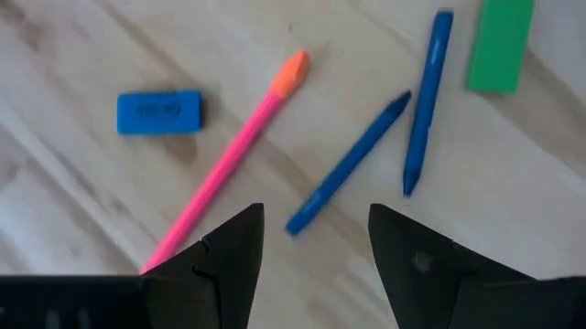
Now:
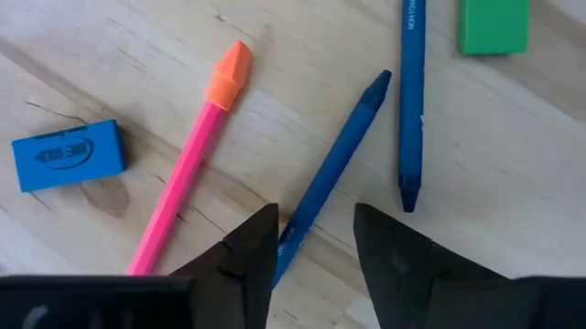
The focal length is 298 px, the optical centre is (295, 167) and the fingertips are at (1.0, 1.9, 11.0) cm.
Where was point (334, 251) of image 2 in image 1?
[346, 219]
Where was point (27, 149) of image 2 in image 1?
[129, 103]
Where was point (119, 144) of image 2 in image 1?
[199, 111]
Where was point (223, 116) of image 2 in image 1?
[281, 103]
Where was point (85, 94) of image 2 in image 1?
[177, 67]
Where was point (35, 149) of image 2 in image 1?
[135, 104]
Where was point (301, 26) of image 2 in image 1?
[351, 48]
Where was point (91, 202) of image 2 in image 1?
[167, 149]
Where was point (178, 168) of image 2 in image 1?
[237, 140]
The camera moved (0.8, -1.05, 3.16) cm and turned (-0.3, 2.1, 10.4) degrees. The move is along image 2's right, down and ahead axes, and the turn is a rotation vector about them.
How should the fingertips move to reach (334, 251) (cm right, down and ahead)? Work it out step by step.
In image 1: (346, 219)
Lens distortion: small
Corrected for the turn = (346, 219) rotated by (0.3, -2.1, -10.4) degrees = (343, 208)
Shift in y = 208 − 251 = -43 px
Pixels from centre = 208 − 167 = 41 px
Depth = (focal length × move down − pixels from centre × move ahead) ÷ shift = (298 × (-1.05) − 41 × 3.16) ÷ (-43) = (-312.9 − 129.56) ÷ (-43) = -442.46 ÷ (-43) = 10.3 cm
Right of the camera = (x − centre x) × depth ÷ focal length = (334 − 295) × 10.3 ÷ 298 = 1.3 cm
Down from the camera = (y − centre y) × depth ÷ focal length = (251 − 167) × 10.3 ÷ 298 = 2.9 cm
Offset = (right, down, depth) − fingertips = (1.3, 2.9, 10.3) − (1.0, 1.9, 11.0) = (0.3, 1.0, -0.7) cm
Between the fingers? yes
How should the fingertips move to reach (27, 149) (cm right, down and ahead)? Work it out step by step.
In image 1: (129, 103)
Lens distortion: small
Corrected for the turn = (129, 103) rotated by (0.3, -2.1, -10.4) degrees = (105, 133)
Shift in x = 105 − 27 = 78 px
Pixels from centre = 105 − 295 = -190 px
Depth = (focal length × move right − pixels from centre × move ahead) ÷ shift = (298 × 0.8 − (-190) × 3.16) ÷ 78 = (238.4 − (-600.4)) ÷ 78 = 838.8 ÷ 78 = 10.8 cm
Right of the camera ≈ -9.9 cm
Down from the camera ≈ -0.7 cm
Offset = (right, down, depth) − fingertips = (-9.9, -0.7, 10.8) − (1.0, 1.9, 11.0) = (-10.9, -2.6, -0.2) cm
Between the fingers? no
